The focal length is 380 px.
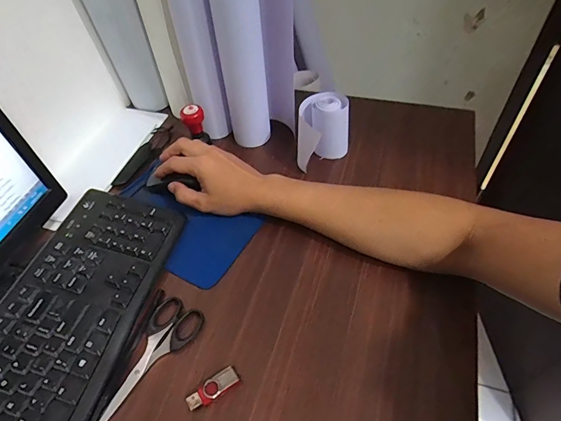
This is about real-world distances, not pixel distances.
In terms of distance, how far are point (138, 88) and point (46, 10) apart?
17.8cm

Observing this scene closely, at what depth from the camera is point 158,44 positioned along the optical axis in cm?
57.3

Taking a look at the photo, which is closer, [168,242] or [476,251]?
[476,251]

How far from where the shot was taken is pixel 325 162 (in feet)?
1.89

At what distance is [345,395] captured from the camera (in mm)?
365

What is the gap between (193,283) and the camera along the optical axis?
445 mm

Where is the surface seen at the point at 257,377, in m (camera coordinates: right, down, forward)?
(-0.023, 0.167, 0.373)

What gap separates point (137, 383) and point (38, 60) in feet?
1.54

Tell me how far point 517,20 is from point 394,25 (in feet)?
1.20

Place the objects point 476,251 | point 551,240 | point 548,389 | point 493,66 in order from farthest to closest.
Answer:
point 548,389 → point 493,66 → point 476,251 → point 551,240

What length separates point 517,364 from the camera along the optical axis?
3.545ft

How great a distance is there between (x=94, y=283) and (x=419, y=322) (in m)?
0.37

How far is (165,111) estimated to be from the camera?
0.68m

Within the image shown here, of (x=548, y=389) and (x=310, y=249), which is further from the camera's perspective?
(x=548, y=389)

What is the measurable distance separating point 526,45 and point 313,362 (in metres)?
0.68

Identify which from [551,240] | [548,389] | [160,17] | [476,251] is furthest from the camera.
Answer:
[548,389]

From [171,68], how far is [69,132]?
0.20 meters

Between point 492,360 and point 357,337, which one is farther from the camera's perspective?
point 492,360

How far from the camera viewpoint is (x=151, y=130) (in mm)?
642

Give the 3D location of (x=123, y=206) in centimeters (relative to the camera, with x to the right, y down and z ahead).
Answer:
(-21.1, -0.6, 49.6)

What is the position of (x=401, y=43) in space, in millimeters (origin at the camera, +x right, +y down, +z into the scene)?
(306, -422, 970)

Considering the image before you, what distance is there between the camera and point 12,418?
33.6 centimetres

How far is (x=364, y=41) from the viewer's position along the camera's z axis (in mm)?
1141
